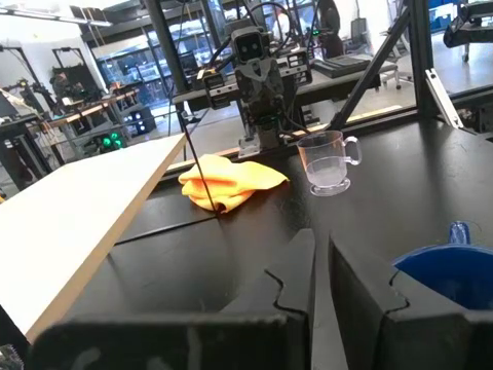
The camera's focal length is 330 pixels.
the handle at 351,139 horizontal side vs hand: right
the mug at 321,147 forward separation from the gripper tips along the gripper's axis (millimetres): 395
